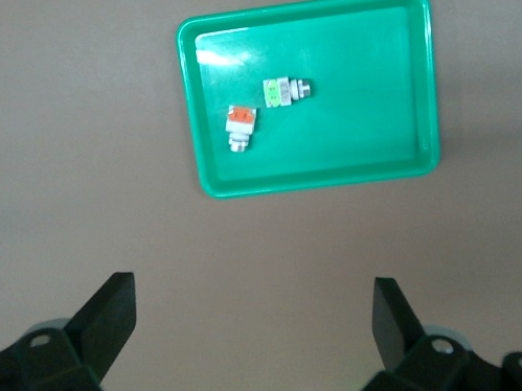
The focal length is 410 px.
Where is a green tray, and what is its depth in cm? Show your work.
Pixel: (366, 124)
Edge pixels: (188, 113), (434, 78)
Apparent size = sqrt((434 - 188)**2 + (113 - 78)**2) = 248 px
True size ~ 33.8 cm
Depth = focal length * true size / apparent size = 410 * 33.8 / 248 = 55.9 cm
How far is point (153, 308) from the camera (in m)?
0.640
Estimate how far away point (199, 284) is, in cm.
63.0
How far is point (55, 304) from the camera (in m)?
0.642
